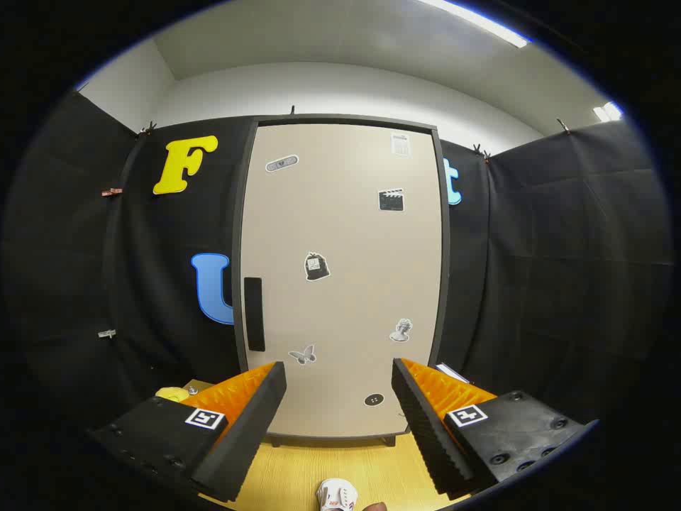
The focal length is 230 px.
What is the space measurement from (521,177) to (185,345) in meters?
1.63

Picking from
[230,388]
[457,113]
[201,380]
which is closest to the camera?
[230,388]

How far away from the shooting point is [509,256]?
81.3cm

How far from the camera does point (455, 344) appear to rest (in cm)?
92.8

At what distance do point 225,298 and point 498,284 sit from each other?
3.724ft

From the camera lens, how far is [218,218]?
0.79 meters

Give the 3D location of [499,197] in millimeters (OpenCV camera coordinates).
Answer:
(740, -319, 874)

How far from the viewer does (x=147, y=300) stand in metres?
0.68

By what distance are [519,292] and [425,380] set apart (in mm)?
943

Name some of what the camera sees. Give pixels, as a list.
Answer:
- shoe cabinet [341, 277]
- black cloth wall [560, 269]
- black vertical handle [253, 314]
- yellow wooden floor [298, 475]

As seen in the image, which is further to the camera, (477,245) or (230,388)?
(477,245)

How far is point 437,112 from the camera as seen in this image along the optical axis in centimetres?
98.9

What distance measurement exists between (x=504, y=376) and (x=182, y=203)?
5.244 feet

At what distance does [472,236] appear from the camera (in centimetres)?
94.5

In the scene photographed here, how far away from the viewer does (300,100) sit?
878mm

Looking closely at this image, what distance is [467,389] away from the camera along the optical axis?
3.42 inches

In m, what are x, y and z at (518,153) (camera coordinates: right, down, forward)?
(0.800, -0.540, 0.716)

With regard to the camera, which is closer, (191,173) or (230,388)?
(230,388)
